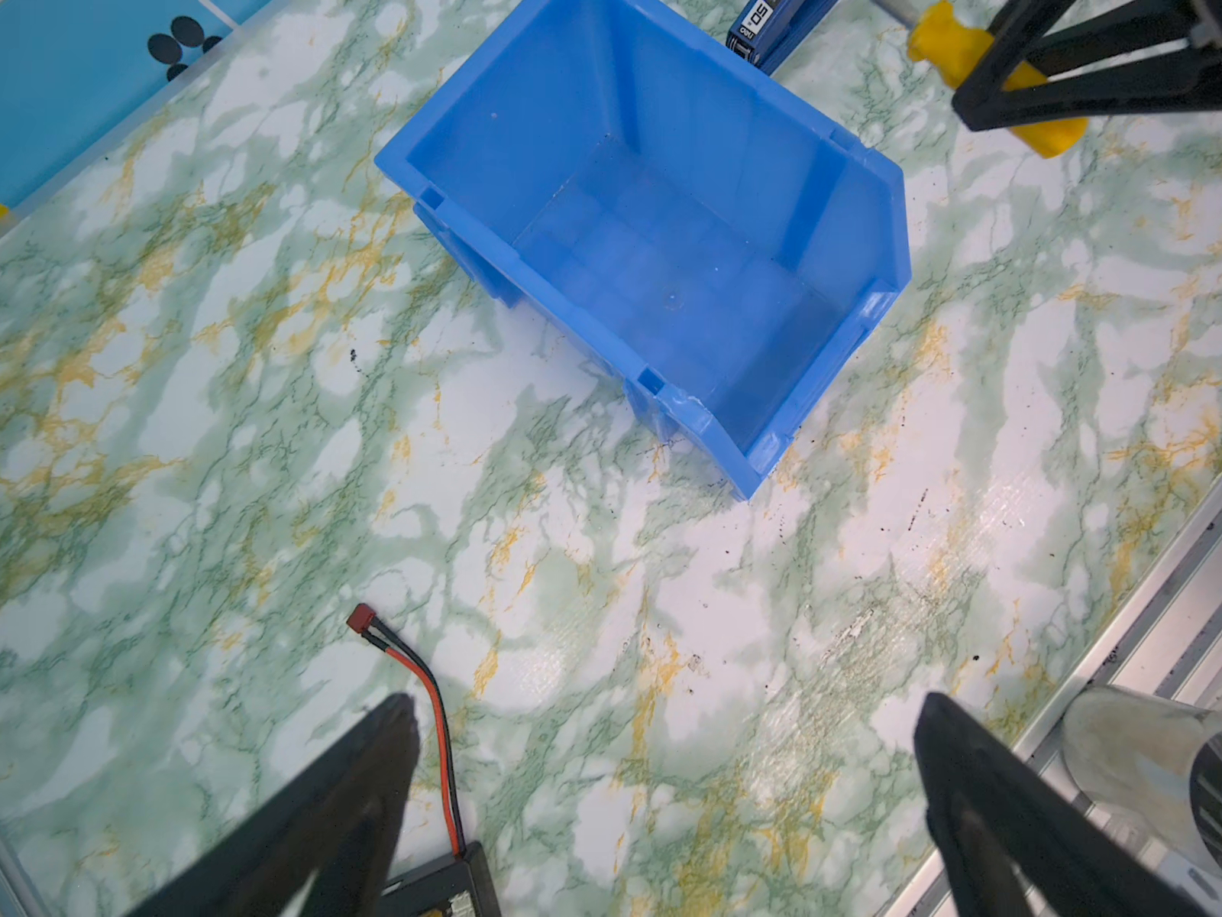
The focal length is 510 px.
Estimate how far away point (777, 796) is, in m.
0.300
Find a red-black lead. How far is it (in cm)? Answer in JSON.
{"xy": [414, 667], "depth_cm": 30.5}
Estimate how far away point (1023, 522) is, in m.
0.322
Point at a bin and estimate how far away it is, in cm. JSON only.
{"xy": [691, 262], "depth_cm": 35.1}
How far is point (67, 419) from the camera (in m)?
0.342
